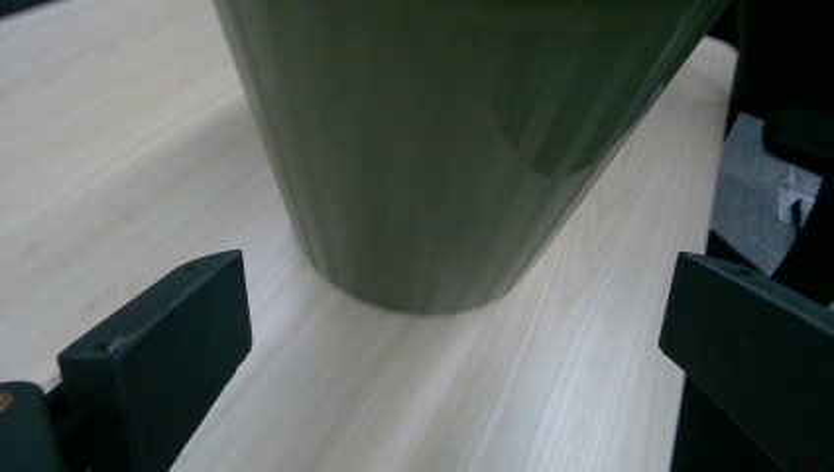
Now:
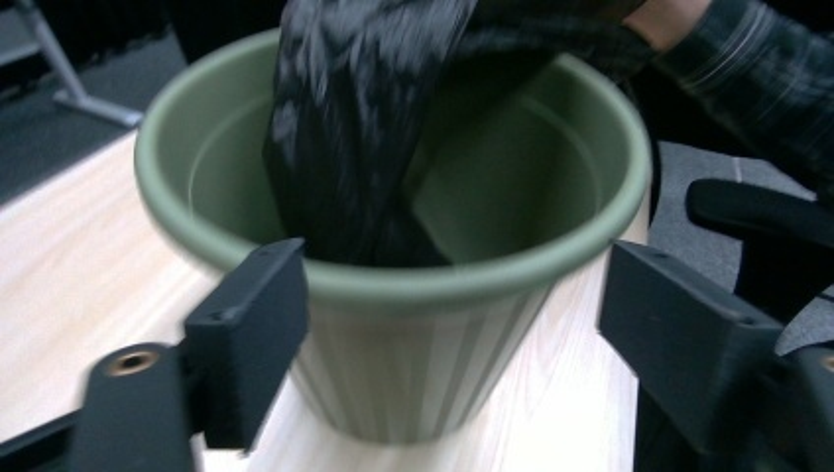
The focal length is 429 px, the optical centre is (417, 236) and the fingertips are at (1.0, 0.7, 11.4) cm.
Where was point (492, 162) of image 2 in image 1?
out of view
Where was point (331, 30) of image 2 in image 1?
out of view
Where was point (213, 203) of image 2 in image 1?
out of view
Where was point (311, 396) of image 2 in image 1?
[301, 236]
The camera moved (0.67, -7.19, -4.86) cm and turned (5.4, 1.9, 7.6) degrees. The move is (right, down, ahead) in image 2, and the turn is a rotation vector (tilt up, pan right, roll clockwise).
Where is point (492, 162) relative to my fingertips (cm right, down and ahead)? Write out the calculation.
Match in image 1: out of view, so can't triangulate
Estimated depth ≈ 28.4 cm
Right of the camera = (x - centre x) * depth / focal length = (492 - 417) * 28.4 / 429 = 5.0 cm
Down from the camera = (y - centre y) * depth / focal length = (162 - 236) * 28.4 / 429 = -4.9 cm
From the fingertips = (right, down, depth) - fingertips = (5.0, -4.9, 28.4) - (1.0, 0.7, 11.4) = (4.0, -5.6, 17.0) cm
Between the fingers? no
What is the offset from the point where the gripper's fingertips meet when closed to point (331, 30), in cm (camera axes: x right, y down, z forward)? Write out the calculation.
Match in image 1: out of view, so can't triangulate
Estimated depth ≈ 19.1 cm
Right of the camera = (x - centre x) * depth / focal length = (331 - 417) * 19.1 / 429 = -3.8 cm
Down from the camera = (y - centre y) * depth / focal length = (30 - 236) * 19.1 / 429 = -9.2 cm
From the fingertips = (right, down, depth) - fingertips = (-3.8, -9.2, 19.1) - (1.0, 0.7, 11.4) = (-4.8, -9.9, 7.7) cm
Between the fingers? no
